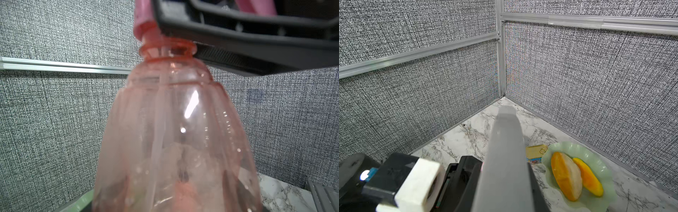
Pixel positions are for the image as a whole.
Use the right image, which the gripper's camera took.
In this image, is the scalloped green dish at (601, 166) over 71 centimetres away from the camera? no
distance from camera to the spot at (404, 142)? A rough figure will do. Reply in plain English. Along the camera's viewing axis, the spot at (404, 142) is 61 centimetres out.
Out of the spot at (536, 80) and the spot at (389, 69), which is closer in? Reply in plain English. The spot at (536, 80) and the spot at (389, 69) differ in depth, and the closer of them is the spot at (389, 69).
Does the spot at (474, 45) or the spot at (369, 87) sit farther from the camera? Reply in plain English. Of the two, the spot at (474, 45) and the spot at (369, 87), the farther is the spot at (474, 45).
